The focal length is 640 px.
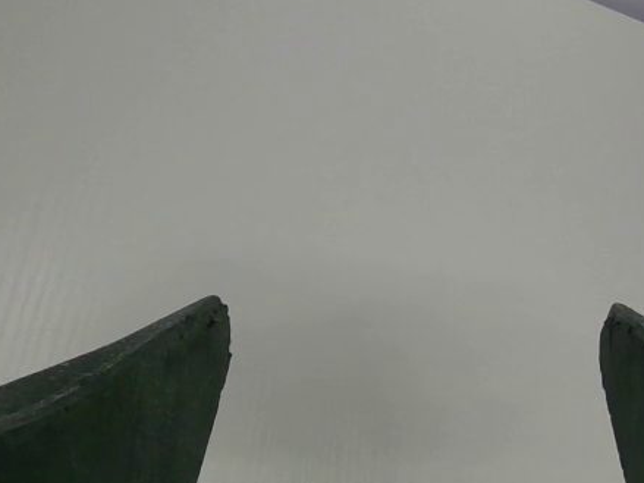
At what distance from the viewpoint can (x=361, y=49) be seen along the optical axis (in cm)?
48.2

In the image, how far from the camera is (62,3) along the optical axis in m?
0.432

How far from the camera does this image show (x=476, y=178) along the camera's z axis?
0.452 m

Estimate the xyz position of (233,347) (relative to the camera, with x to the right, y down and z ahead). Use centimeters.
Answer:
(-4.5, 5.7, 35.3)

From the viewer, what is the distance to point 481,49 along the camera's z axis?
0.519 meters

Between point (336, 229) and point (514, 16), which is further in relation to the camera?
point (514, 16)

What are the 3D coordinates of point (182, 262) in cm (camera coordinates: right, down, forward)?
(-7.5, 1.1, 36.9)

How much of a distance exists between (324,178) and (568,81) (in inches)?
10.36

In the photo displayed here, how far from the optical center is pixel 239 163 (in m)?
0.409

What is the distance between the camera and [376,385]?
1.186ft

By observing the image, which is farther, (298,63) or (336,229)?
(298,63)

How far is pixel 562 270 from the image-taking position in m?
0.432

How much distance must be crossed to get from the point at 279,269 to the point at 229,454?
10.6 cm

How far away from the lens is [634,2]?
0.610 metres

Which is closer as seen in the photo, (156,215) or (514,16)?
(156,215)

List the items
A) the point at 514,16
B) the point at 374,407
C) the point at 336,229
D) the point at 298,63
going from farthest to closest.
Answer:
the point at 514,16
the point at 298,63
the point at 336,229
the point at 374,407

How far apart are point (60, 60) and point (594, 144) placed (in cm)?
39.4

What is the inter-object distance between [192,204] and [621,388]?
0.990ft

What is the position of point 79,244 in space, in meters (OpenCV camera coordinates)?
(-0.125, 0.001, 0.361)

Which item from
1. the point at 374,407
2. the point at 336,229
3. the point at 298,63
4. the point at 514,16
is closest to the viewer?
the point at 374,407

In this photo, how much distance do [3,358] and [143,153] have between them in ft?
0.441

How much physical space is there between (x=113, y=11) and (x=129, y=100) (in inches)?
2.86

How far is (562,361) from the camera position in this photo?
15.65 inches
